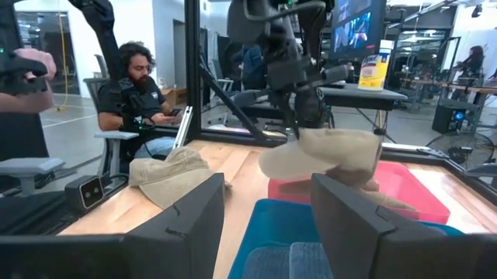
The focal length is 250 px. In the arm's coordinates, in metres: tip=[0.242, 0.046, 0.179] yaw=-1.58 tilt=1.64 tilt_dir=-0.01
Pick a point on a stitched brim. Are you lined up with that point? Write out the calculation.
Stitched brim: pixel (165, 191)
Spot straight below the gripper: below the image
Error right in the image ≈ -0.153 m
Error up in the image ≈ 0.320 m
Image right, in the arm's axes = (cos(yaw), sin(yaw)) = (cos(-1.58), sin(-1.58)) = (-0.009, -1.000)
Image up, in the arm's axes = (-sin(yaw), cos(yaw)) = (1.000, -0.009)
Move = error right · image right + error up · image up = -0.153 · (-0.009, -1.000) + 0.320 · (1.000, -0.009) = (0.321, 0.150) m
Goal = tip + move = (0.242, 0.046) + (0.321, 0.150) = (0.563, 0.196) m
Distance to move = √(0.321² + 0.150²) = 0.354 m
Lined up (within 0.02 m)? 0.354 ≥ 0.02, so no
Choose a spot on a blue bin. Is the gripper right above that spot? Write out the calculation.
Blue bin: pixel (282, 225)
Spot straight below the gripper: below the image
Error right in the image ≈ 0.050 m
Error up in the image ≈ 0.213 m
Image right, in the arm's axes = (cos(yaw), sin(yaw)) = (cos(-1.58), sin(-1.58)) = (-0.009, -1.000)
Image up, in the arm's axes = (-sin(yaw), cos(yaw)) = (1.000, -0.009)
Move = error right · image right + error up · image up = 0.050 · (-0.009, -1.000) + 0.213 · (1.000, -0.009) = (0.213, -0.052) m
Goal = tip + move = (0.242, 0.046) + (0.213, -0.052) = (0.455, -0.006) m
Distance to move = √(0.213² + (-0.052)²) = 0.219 m
Lined up (within 0.02 m)? 0.219 ≥ 0.02, so no
